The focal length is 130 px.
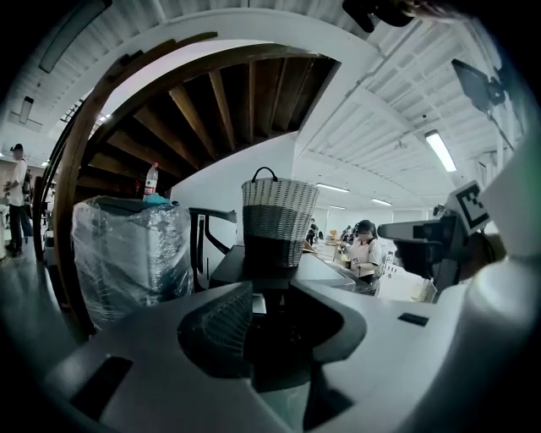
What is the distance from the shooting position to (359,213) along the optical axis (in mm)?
5488

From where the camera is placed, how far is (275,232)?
602mm

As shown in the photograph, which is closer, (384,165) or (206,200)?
(206,200)

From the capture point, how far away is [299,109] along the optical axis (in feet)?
4.658

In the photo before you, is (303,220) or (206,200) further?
(206,200)

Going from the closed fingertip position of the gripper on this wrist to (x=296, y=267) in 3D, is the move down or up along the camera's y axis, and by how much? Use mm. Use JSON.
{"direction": "down", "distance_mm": 207}

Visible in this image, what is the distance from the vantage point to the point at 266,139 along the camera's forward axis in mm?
1801

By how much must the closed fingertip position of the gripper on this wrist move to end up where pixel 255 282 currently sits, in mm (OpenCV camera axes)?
(-59, 182, 317)

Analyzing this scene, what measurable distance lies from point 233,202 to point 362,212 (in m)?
6.237

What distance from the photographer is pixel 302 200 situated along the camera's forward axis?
60.1 centimetres

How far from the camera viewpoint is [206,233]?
1.230 m

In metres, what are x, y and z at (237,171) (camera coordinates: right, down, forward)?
(-0.495, -0.693, 1.826)

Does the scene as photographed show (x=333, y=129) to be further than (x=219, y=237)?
Yes

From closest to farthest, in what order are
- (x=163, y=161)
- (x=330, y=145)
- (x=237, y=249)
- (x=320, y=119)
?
(x=237, y=249), (x=163, y=161), (x=320, y=119), (x=330, y=145)

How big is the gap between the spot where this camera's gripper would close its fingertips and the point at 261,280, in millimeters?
392

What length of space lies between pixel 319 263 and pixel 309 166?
117.28 inches

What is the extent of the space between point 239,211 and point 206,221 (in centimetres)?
70.4

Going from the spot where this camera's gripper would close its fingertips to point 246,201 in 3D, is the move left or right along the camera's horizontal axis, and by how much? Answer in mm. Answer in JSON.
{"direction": "left", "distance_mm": 137}

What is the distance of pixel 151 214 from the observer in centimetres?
44.3

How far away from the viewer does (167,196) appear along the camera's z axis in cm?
174.1

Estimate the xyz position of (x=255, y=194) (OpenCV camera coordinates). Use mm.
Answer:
(-72, -117, 632)

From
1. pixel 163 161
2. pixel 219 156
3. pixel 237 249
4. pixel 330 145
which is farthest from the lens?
pixel 330 145

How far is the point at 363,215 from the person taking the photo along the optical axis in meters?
5.472

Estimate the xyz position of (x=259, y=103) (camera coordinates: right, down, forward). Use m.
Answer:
(-0.119, -1.241, 1.118)

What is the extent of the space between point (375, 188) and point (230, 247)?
4.851 m

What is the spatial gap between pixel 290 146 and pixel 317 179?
2.383 m

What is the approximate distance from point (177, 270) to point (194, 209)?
2.666 ft
